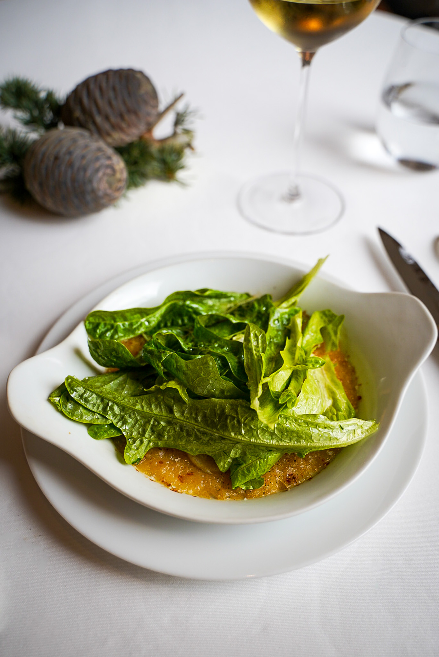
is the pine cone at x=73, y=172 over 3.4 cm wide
yes

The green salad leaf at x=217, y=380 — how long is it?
In real life, the green salad leaf at x=217, y=380 is about 17.7 cm long.

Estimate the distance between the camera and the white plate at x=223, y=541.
The white plate at x=223, y=541 has a depth from the camera of 38.6 cm.

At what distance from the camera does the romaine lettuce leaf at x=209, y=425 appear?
The distance between the lens and the romaine lettuce leaf at x=209, y=425 is 39.4 cm.

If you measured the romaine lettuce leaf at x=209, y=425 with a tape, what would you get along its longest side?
The real-world length of the romaine lettuce leaf at x=209, y=425 comes to approximately 16.7 cm.

